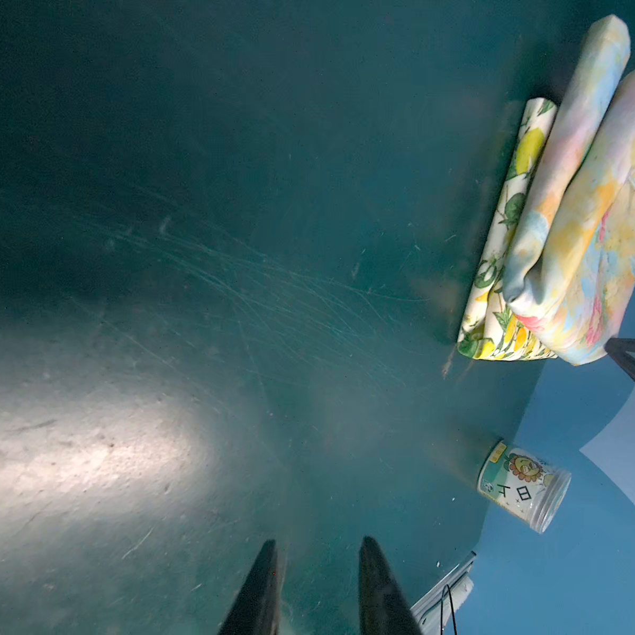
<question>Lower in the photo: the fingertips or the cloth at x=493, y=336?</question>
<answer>The fingertips</answer>
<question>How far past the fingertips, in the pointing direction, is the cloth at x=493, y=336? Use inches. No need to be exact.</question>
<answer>7 in</answer>
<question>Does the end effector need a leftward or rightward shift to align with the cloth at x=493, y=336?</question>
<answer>Right</answer>
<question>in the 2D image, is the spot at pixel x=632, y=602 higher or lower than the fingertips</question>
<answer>Lower</answer>
